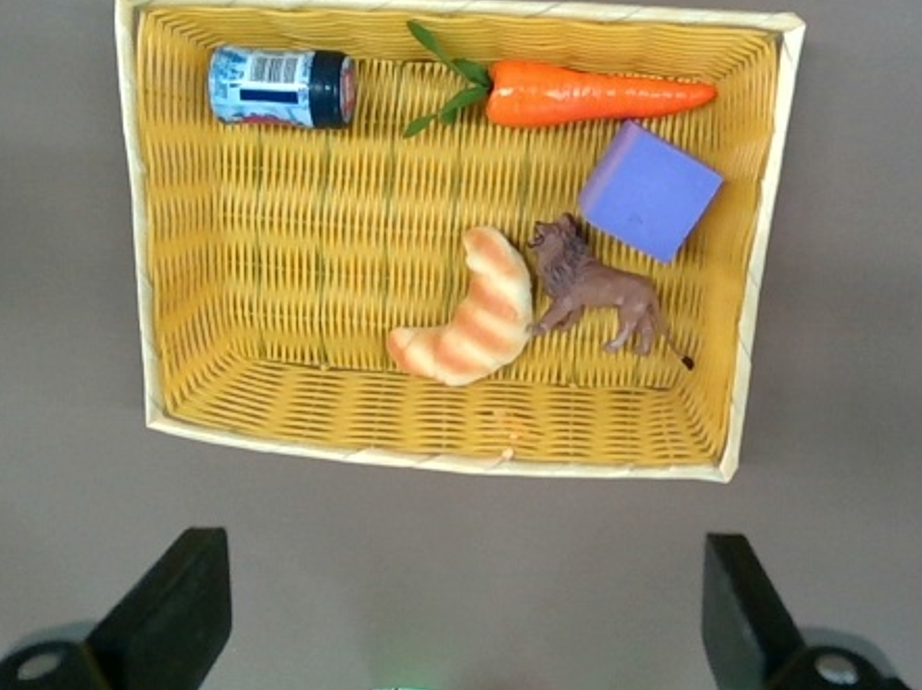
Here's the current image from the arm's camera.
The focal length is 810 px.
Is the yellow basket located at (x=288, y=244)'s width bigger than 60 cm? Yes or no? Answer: no
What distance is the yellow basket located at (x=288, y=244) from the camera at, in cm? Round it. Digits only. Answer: 55
